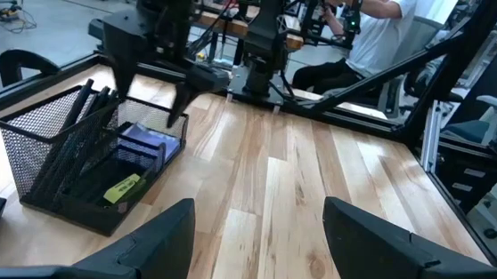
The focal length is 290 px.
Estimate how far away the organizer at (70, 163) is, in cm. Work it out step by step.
True size ≈ 12.0 cm
Edges: (63, 218), (99, 109)
Apparent size = √((99 - 63)² + (218 - 109)²) = 115 px
Distance = focal length · true size / apparent size = 290 · 12.0 / 115 = 30.3 cm
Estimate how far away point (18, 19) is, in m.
3.24
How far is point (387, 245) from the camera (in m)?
0.07
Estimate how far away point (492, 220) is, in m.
1.97
